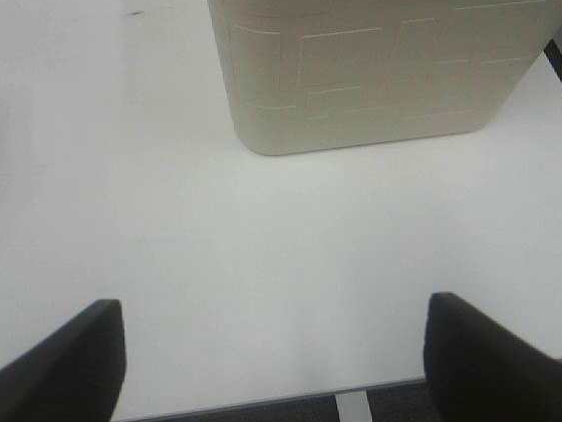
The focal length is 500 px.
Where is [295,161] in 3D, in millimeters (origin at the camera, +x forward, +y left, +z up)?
(398, -12, 40)

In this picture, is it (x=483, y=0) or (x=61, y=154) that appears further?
(x=61, y=154)

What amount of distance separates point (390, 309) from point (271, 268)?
8.6 centimetres

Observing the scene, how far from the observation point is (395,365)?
0.329 m

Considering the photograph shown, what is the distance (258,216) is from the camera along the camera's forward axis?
374 mm

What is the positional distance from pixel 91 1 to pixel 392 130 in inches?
12.07

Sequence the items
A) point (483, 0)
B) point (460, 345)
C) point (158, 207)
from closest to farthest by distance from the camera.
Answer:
point (460, 345) < point (483, 0) < point (158, 207)

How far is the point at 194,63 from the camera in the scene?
440mm

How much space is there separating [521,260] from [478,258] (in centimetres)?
3.1

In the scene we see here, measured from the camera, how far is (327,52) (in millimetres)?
292

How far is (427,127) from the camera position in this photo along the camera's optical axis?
1.288 ft

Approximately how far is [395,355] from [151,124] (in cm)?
25.7

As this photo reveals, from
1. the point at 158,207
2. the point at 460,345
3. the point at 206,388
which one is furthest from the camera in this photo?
the point at 158,207

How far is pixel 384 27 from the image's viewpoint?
0.920 feet

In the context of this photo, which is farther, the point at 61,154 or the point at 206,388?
the point at 61,154

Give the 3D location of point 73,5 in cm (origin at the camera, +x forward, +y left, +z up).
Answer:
(46.5, 19.3, 19.1)

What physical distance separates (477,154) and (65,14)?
1.260 feet

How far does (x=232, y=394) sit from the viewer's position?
315mm

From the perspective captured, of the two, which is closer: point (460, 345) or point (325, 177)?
point (460, 345)

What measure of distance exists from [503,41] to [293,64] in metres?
0.130

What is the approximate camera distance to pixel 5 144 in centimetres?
39.2

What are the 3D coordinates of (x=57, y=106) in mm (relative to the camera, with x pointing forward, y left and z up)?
(411, 184, 86)

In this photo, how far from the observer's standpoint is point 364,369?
32.7 centimetres
